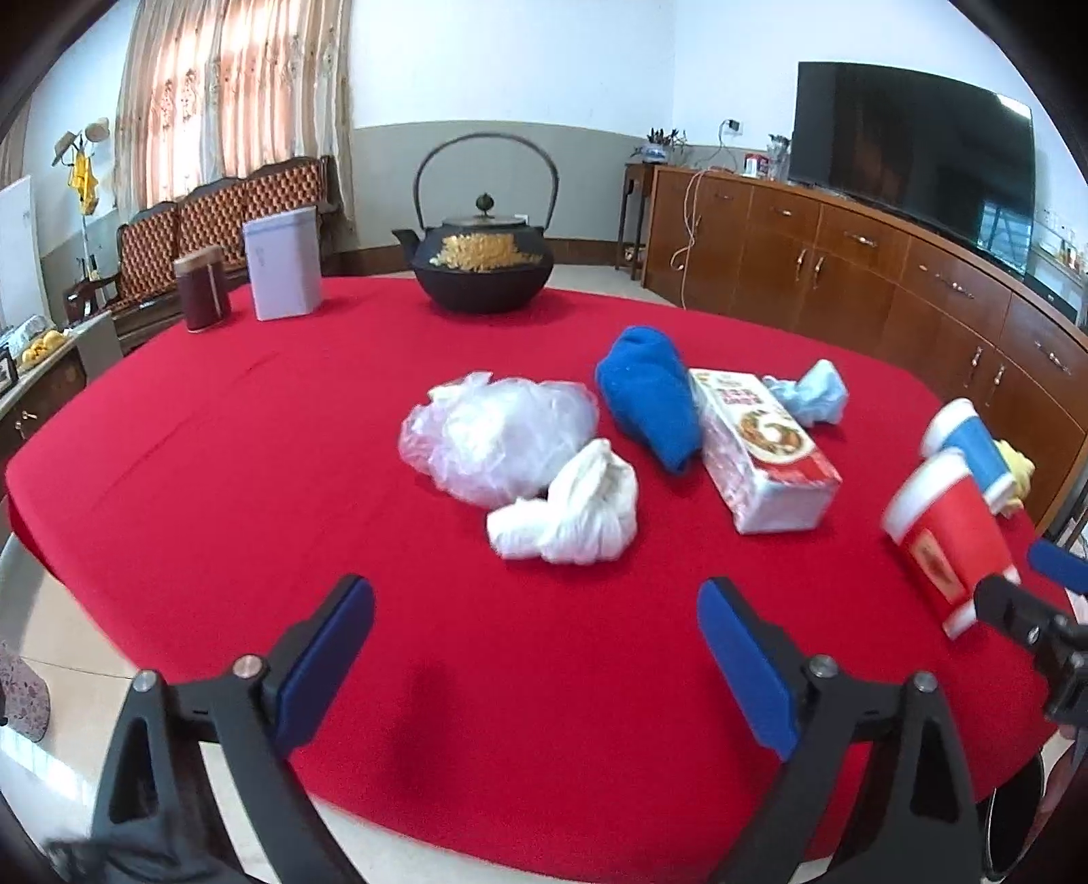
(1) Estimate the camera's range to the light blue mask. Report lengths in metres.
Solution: Roughly 0.243 m
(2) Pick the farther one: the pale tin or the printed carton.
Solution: The pale tin
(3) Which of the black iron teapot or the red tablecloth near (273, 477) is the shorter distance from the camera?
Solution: The red tablecloth
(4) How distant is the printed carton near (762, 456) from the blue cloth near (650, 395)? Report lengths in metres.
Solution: Roughly 0.068 m
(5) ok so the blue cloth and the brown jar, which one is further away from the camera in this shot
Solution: The brown jar
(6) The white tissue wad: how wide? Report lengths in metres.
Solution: Roughly 0.036 m
